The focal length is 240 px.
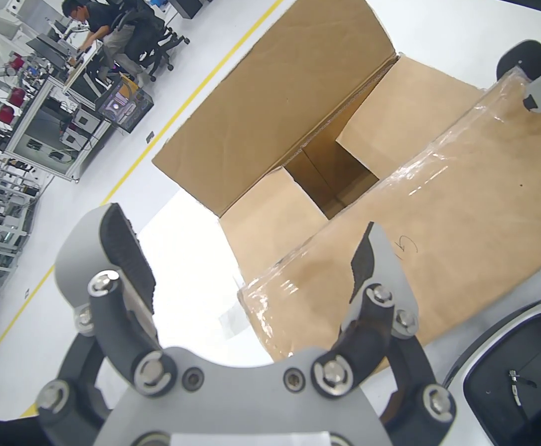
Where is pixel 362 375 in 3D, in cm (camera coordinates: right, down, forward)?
(2.6, 4.2, 6.9)

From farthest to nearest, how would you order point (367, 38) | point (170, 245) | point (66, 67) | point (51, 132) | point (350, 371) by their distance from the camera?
point (51, 132), point (66, 67), point (170, 245), point (367, 38), point (350, 371)

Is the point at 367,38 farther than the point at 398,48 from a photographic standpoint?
No

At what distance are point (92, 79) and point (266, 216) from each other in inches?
127.85

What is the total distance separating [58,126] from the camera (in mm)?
2715

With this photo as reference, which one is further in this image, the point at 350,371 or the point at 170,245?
the point at 170,245

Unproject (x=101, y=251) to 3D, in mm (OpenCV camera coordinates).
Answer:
(-63, 11, 82)

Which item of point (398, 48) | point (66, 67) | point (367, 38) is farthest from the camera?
point (66, 67)

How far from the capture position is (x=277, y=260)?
0.885 feet

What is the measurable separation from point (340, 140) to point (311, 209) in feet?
0.361

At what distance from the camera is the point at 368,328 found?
0.078 meters

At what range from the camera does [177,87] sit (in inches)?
91.39

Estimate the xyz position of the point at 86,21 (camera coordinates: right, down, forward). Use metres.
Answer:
(-2.195, -2.430, 2.380)

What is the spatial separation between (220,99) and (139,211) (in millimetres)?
1949

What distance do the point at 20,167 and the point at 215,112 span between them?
583.7cm

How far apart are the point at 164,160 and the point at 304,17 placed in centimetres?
23.4

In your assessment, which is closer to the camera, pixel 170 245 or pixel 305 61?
pixel 305 61

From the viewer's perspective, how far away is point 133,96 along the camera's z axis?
2398mm

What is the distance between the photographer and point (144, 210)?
1.879 metres

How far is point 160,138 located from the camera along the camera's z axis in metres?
2.134

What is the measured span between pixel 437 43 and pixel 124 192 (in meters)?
2.449

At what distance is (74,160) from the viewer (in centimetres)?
285.1

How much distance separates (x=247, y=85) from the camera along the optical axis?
0.274m
